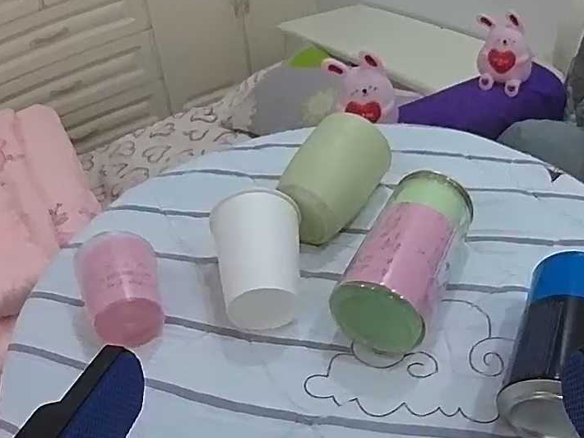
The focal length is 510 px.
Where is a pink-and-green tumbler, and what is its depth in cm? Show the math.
Pixel: (402, 272)
Opposite edges: (362, 241), (440, 286)
Size in the image = √((440 − 362)² + (286 − 241)²) = 90 px
True size ≈ 5.9 cm
Depth = focal length × true size / size in the image = 510 × 5.9 / 90 = 33.4 cm
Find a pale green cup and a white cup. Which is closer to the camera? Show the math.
Pale green cup: at (336, 177), depth ≈ 41.6 cm
White cup: at (258, 267), depth ≈ 34.0 cm
Comparison: 34.0 < 41.6
Answer: white cup
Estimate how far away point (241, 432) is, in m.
0.29
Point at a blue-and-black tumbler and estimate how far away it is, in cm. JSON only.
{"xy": [558, 333], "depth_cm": 26.1}
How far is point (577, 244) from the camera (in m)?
0.40
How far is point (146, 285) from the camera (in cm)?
34.4
